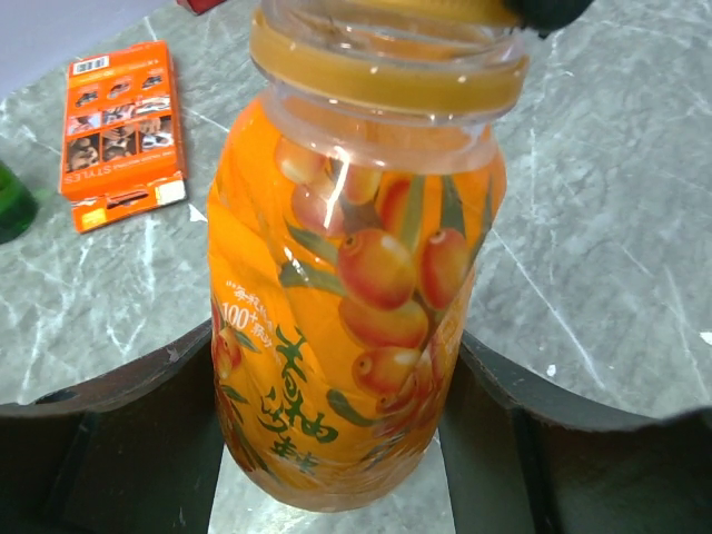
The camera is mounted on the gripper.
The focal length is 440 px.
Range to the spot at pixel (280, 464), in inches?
3.7
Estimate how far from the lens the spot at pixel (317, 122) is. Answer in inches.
2.7
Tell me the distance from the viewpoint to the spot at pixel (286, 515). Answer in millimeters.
256
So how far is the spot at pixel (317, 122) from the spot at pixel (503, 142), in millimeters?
345
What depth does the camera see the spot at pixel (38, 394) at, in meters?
0.302
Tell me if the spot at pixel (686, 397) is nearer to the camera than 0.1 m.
no
